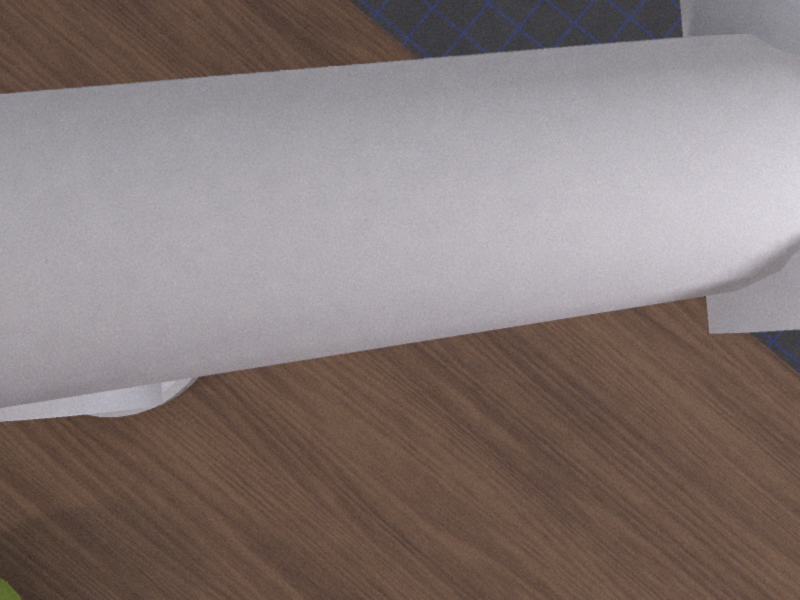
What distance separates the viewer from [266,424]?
780 millimetres

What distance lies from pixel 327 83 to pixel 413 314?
0.152 feet

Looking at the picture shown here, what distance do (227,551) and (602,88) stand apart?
49.2cm

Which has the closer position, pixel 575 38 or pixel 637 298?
pixel 637 298

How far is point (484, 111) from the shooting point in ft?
1.04

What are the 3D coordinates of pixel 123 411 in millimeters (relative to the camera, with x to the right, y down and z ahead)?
(-123, 50, 748)

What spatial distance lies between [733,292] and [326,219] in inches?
4.35

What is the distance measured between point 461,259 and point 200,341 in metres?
0.05

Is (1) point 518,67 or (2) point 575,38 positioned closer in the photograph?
(1) point 518,67

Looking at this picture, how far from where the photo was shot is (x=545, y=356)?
781mm

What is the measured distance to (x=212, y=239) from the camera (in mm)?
291

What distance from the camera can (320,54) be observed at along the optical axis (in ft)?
2.57

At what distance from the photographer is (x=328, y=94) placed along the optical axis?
0.31 meters

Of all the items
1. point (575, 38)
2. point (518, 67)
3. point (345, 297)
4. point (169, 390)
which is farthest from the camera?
point (575, 38)

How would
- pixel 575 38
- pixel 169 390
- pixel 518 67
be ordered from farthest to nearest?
1. pixel 575 38
2. pixel 169 390
3. pixel 518 67

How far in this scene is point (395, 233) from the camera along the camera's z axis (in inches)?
12.05

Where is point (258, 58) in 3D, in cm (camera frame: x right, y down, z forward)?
(-6.6, -11.3, 78.2)

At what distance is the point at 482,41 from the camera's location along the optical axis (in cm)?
140.5

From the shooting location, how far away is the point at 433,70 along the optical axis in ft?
1.06

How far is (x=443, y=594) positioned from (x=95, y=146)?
20.60 inches

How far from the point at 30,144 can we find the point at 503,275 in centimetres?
9.3

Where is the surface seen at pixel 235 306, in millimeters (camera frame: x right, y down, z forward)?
(-29, 1, 297)
